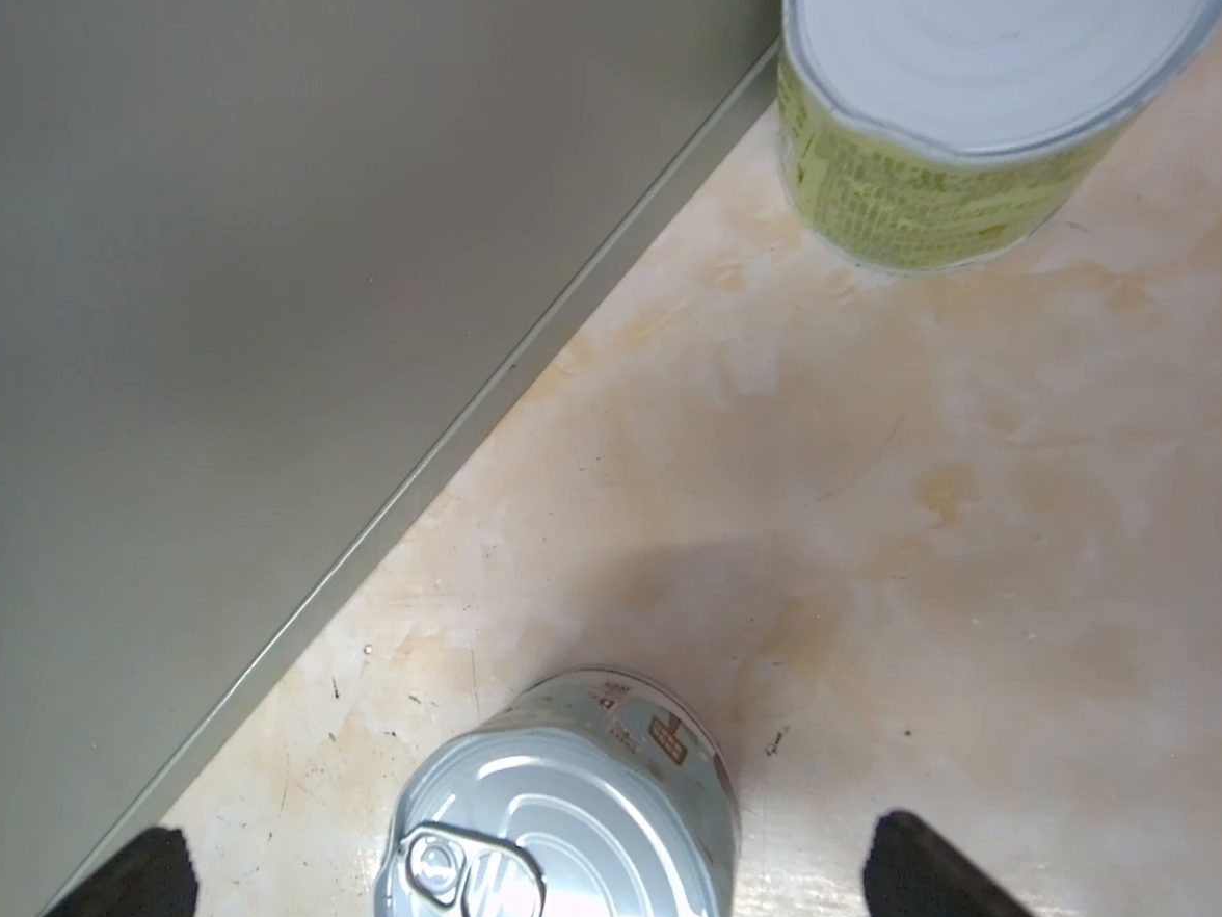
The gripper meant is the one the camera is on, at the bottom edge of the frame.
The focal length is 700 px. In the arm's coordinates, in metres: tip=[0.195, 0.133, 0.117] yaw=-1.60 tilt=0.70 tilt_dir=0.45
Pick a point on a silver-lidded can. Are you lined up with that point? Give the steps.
Silver-lidded can: at (558, 866)
Going straight down, the gripper lands at: (609, 757)
Offset right in the picture ≈ -0.011 m
Offset up in the picture ≈ -0.020 m
Picture right, in the arm's axes = (cos(yaw), sin(yaw)) = (cos(-1.60), sin(-1.60)) = (-0.029, -1.000)
Picture up, in the arm's axes = (-sin(yaw), cos(yaw)) = (1.000, -0.029)
Move = offset right × picture right + offset up × picture up = -0.011 × (-0.029, -1.000) + (-0.020) × (1.000, -0.029) = (-0.020, 0.012) m
Target = tip + move = (0.195, 0.133) + (-0.020, 0.012) = (0.175, 0.145) m
Length of the move = √((-0.020)² + 0.012²) = 0.023 m
Lined up (within 0.02 m)? 0.023 ≥ 0.02, so no
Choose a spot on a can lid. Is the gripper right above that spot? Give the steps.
Can lid: at (1002, 0)
Going straight down, the gripper lands at: (609, 757)
Offset right in the picture ≈ 0.078 m
Offset up in the picture ≈ 0.131 m
Picture right, in the arm's axes = (cos(yaw), sin(yaw)) = (cos(-1.60), sin(-1.60)) = (-0.029, -1.000)
Picture up, in the arm's axes = (-sin(yaw), cos(yaw)) = (1.000, -0.029)
Move = offset right × picture right + offset up × picture up = 0.078 × (-0.029, -1.000) + 0.131 × (1.000, -0.029) = (0.129, -0.082) m
Target = tip + move = (0.195, 0.133) + (0.129, -0.082) = (0.324, 0.051) m
Length of the move = √(0.129² + (-0.082)²) = 0.153 m
Lined up (within 0.02 m)? 0.153 ≥ 0.02, so no
